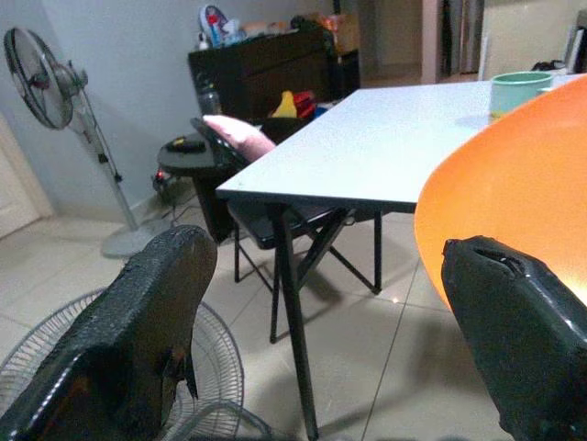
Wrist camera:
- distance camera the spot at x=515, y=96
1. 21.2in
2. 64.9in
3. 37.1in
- 1
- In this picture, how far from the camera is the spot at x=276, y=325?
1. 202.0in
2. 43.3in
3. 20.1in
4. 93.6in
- 2
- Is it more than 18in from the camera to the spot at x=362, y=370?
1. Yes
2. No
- 1
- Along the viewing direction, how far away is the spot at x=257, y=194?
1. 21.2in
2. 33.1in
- 1
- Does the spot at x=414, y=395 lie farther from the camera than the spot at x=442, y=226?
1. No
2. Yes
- 2
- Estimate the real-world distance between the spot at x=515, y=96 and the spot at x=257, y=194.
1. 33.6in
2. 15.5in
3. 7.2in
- 2
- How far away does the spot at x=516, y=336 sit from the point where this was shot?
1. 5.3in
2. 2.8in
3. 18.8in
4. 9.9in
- 2
